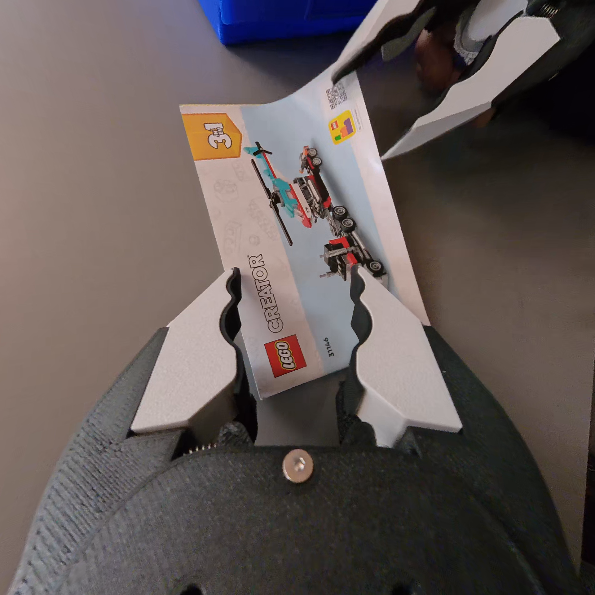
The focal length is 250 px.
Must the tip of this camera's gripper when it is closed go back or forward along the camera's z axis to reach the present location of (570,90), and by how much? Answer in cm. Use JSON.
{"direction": "forward", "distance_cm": 8.9}

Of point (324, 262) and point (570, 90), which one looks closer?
point (324, 262)

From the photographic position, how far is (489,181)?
0.774ft

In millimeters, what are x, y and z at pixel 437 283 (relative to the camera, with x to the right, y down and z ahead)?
(108, -11, 193)

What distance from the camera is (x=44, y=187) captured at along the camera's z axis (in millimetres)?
137

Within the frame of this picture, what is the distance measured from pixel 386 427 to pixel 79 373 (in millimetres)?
142

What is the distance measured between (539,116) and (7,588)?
0.53 m

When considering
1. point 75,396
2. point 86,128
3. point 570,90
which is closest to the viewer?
point 75,396

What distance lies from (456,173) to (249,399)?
0.843ft

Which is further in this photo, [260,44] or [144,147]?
[260,44]

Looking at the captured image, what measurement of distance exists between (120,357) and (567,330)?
34.1cm

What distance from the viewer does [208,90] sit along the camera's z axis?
0.18 m

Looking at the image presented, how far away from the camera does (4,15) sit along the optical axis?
0.496 feet

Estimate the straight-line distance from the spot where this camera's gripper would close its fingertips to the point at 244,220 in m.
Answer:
0.05

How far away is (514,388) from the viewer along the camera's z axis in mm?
191

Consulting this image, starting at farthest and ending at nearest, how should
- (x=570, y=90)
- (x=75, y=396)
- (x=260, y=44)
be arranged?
(x=570, y=90)
(x=260, y=44)
(x=75, y=396)

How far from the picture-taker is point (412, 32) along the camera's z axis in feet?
0.55

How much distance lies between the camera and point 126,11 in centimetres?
17.3

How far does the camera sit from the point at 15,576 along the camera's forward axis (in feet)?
0.33

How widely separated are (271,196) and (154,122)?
0.288ft

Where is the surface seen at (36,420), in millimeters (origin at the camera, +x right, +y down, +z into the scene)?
(-120, 57, 115)

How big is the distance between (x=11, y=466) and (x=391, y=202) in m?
0.26

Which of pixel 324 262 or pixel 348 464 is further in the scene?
pixel 324 262

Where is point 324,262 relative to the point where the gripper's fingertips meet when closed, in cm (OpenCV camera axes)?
(1.8, -0.7, 1.8)

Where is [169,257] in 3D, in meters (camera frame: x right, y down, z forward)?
(-0.074, -0.023, 0.146)

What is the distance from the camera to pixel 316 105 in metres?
0.19

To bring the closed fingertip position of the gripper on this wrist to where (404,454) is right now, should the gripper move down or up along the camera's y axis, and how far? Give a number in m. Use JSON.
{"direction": "down", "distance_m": 0.049}
